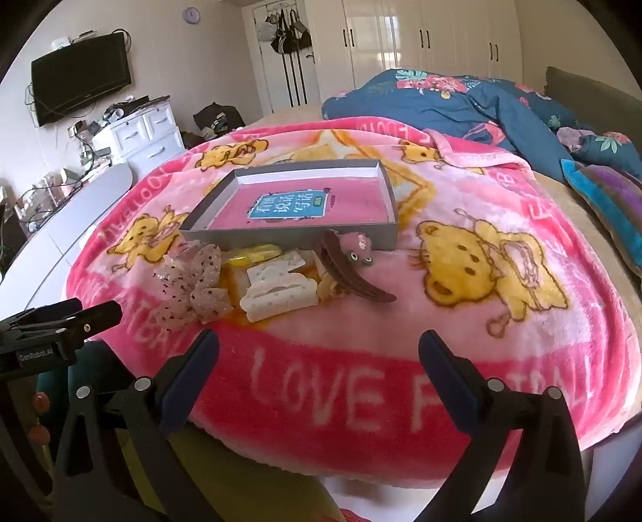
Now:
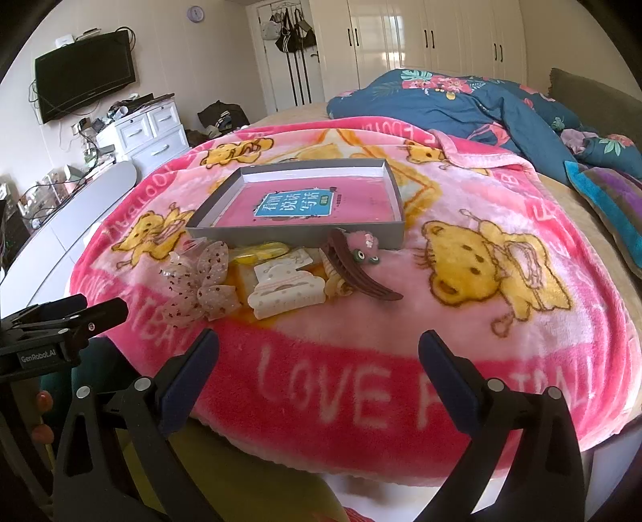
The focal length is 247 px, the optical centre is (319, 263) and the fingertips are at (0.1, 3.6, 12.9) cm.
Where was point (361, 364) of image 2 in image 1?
[354, 366]
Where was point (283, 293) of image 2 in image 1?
[275, 296]
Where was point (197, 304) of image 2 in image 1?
[190, 307]
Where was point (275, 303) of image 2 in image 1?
[267, 306]
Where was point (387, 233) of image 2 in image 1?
[381, 233]
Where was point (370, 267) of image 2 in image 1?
[364, 269]
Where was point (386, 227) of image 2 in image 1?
[380, 227]
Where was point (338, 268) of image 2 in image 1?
[330, 269]
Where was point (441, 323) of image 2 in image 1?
[436, 324]
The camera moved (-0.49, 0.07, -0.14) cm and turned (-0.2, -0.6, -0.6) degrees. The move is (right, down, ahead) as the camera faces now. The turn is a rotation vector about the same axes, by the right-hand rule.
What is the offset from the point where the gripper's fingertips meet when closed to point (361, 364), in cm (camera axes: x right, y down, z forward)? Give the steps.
Same point in image 1: (354, 366)
Lens distortion: small
Corrected for the turn = (354, 366) rotated by (0.2, 0.6, 0.6) degrees = (356, 366)
Disparity in x = 356 - 361 = -5 px, too small to triangulate
Depth ≈ 19.5 cm
Right of the camera ≈ 3.6 cm
Down from the camera ≈ 8.5 cm
From the fingertips = (right, down, depth) - fingertips = (3.6, 8.5, 19.5) - (0.1, 3.6, 12.9) = (3.5, 4.9, 6.6) cm
Between the fingers? no
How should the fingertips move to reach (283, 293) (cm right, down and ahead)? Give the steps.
Same point in image 1: (275, 296)
Lens distortion: small
Corrected for the turn = (275, 296) rotated by (0.2, 0.6, 0.6) degrees = (277, 295)
Disparity in x = 277 - 283 = -6 px, too small to triangulate
Depth ≈ 23.2 cm
Right of the camera = (x - centre x) × depth / focal length = (283 - 319) × 23.2 / 247 = -3.4 cm
Down from the camera = (y - centre y) × depth / focal length = (293 - 263) × 23.2 / 247 = 2.8 cm
From the fingertips = (right, down, depth) - fingertips = (-3.4, 2.8, 23.2) - (0.1, 3.6, 12.9) = (-3.5, -0.8, 10.3) cm
Between the fingers? no
